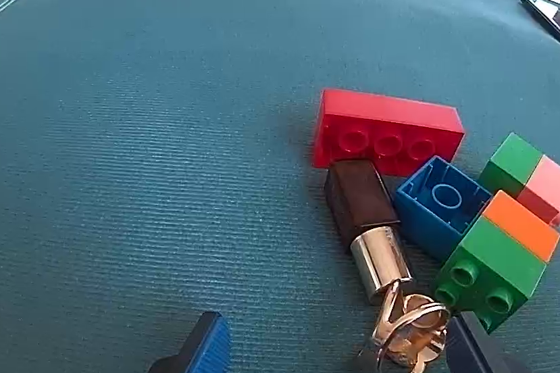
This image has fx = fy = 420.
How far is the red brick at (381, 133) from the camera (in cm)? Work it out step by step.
Actual size ≈ 6.4 cm
Opposite edges: (316, 127), (460, 142)
Size in the image = √((460 - 316)² + (142 - 127)²) = 145 px
Depth = focal length × actual size / size in the image = 420 × 6.4 / 145 = 18.5 cm
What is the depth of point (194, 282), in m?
0.139
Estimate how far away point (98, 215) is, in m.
0.148
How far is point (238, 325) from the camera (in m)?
0.132
